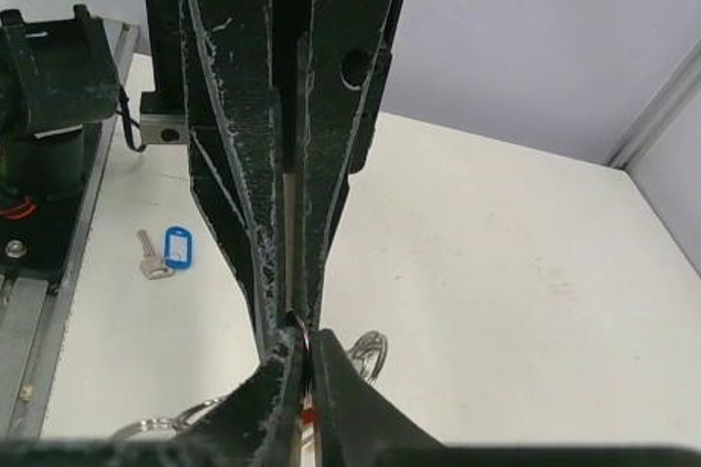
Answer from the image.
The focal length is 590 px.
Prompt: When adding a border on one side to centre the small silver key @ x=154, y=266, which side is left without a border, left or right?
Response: Right.

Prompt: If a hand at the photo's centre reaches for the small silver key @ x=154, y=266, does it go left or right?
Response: Left.

